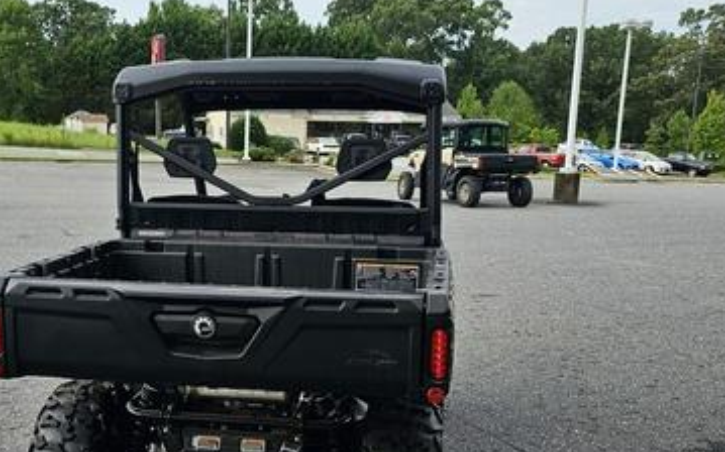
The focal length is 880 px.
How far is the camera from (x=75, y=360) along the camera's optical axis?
2880 mm

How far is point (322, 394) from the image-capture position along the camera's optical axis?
3075mm

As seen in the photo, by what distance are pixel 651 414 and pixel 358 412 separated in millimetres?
2941

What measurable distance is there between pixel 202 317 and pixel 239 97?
6.94ft

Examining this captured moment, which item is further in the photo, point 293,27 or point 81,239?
point 293,27

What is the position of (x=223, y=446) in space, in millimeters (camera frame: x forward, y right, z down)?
(3034, -490, 777)

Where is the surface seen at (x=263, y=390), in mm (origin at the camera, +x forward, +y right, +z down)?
(2946, -336, 557)

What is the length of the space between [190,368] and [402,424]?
789mm

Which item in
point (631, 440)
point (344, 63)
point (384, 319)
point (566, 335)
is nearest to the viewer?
point (384, 319)

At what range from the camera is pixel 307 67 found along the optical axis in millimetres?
4159

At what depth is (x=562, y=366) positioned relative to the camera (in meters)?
6.54

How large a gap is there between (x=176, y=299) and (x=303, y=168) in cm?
3284

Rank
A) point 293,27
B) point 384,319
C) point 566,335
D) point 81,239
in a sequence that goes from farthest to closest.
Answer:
point 293,27 → point 81,239 → point 566,335 → point 384,319

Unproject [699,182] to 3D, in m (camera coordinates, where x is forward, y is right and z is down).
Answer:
(41.03, 14.93, -1.86)

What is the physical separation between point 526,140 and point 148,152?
6625cm

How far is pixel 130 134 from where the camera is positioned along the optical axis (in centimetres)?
429

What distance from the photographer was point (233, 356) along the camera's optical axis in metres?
2.82

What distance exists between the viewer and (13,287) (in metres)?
2.90

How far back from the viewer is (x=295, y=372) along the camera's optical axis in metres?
2.80

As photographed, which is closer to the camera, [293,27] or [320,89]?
[320,89]

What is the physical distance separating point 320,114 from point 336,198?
0.54 m

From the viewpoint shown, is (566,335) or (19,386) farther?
(566,335)

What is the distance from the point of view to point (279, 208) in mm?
4354
